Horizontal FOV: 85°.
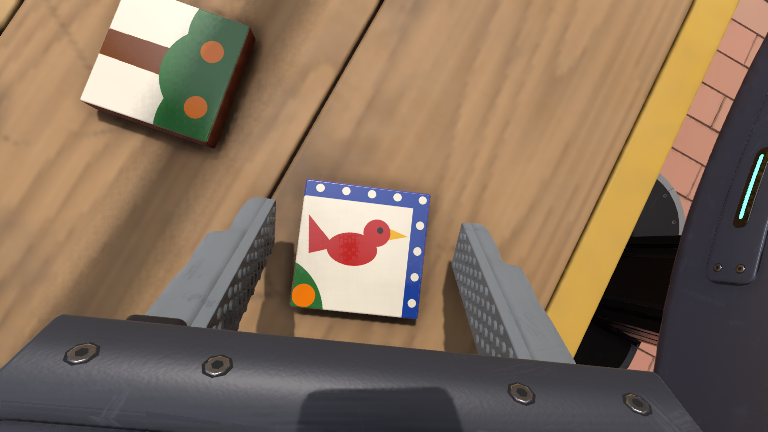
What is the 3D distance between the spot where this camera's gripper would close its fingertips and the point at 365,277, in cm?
2.5

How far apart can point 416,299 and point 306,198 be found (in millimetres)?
64

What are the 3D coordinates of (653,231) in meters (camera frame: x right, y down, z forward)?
(0.522, 0.030, 0.807)

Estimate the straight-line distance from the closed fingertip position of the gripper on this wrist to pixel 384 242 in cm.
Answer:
1.9

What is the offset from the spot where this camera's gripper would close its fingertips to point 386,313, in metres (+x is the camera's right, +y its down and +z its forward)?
(0.008, 0.035, 0.014)

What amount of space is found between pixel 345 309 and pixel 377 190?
53 mm

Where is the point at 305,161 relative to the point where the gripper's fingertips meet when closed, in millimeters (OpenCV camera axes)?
(-30, -32, 28)

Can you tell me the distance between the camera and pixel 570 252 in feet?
0.655

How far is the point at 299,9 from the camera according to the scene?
19.7 centimetres

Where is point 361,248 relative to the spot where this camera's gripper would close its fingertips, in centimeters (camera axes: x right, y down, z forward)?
(-0.3, 0.7, 1.6)

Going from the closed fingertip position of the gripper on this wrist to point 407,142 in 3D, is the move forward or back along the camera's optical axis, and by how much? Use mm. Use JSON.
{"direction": "forward", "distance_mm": 33}

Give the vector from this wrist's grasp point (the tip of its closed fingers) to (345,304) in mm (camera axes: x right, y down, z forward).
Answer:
(-10, 31, 13)

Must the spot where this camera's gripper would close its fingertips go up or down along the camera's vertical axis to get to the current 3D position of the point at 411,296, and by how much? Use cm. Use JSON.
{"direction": "down", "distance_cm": 2.8}

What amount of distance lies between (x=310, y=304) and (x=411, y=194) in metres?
0.064

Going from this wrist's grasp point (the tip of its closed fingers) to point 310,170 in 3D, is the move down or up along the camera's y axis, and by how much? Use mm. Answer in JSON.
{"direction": "up", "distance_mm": 28}

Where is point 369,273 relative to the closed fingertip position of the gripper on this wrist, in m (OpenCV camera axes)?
(0.000, 0.018, 0.015)

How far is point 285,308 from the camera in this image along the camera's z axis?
18.6cm

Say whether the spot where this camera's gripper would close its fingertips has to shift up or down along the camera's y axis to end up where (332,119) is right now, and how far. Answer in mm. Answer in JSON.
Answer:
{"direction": "up", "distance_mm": 52}

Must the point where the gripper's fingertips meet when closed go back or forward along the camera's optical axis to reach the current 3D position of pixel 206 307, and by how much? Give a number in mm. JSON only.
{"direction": "back", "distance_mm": 66}

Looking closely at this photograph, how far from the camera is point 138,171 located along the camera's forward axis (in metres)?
0.185
